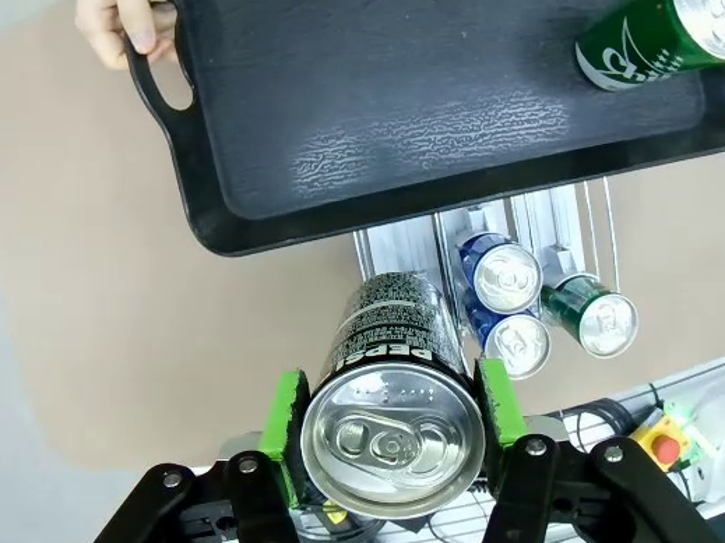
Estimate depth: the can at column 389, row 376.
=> Somewhere near 13.1 cm.
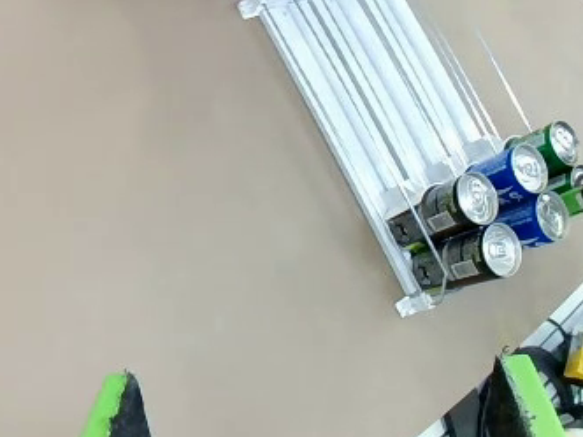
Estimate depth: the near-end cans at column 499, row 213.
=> Somewhere near 63.6 cm.
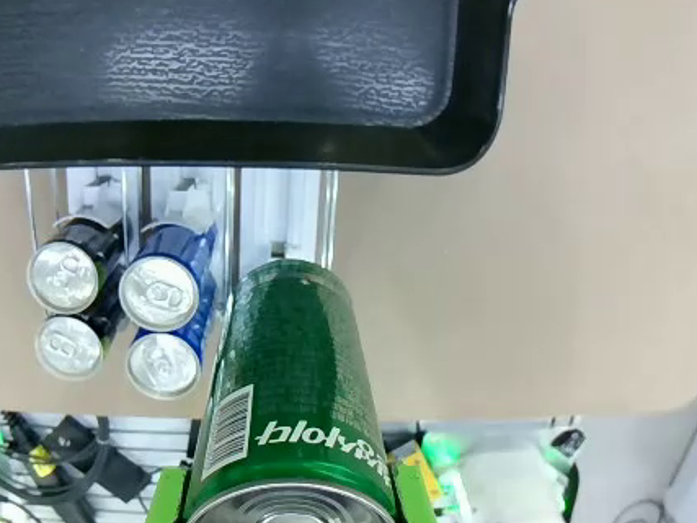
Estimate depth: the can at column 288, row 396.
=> Somewhere near 13.6 cm.
